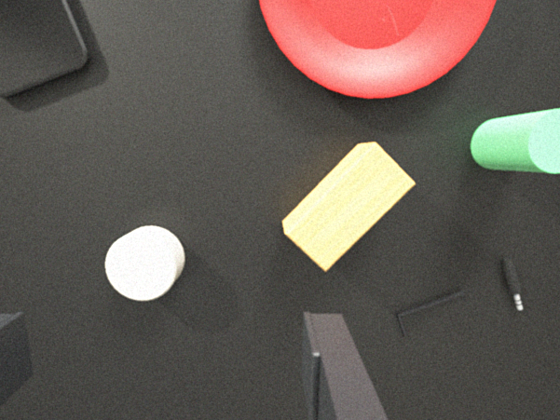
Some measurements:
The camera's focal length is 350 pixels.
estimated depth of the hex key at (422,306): 0.260 m.
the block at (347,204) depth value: 0.207 m.
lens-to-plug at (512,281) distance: 0.255 m.
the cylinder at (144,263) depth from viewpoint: 0.226 m.
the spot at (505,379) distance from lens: 0.274 m.
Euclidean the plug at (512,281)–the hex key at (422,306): 0.067 m.
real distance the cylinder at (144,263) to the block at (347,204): 0.135 m.
